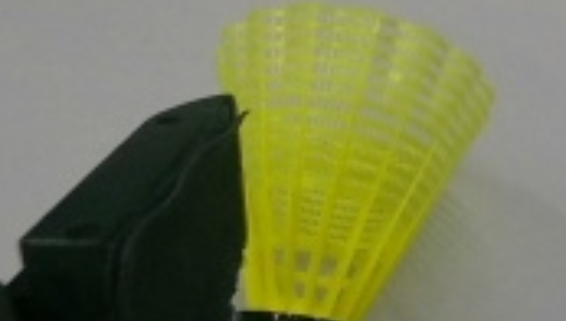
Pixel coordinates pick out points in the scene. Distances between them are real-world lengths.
Query: Next, the distance between the point at (x=260, y=40) and the point at (x=364, y=31).
Result: 2.2 centimetres.
Query: What is the true 3D distance from the point at (x=309, y=139) to the point at (x=394, y=37)?
Result: 2.6 centimetres.
Query: Does the point at (x=260, y=40) sit beyond the 31 centimetres mark from the camera? Write 1 for yes and 0 for no.
Result: 0
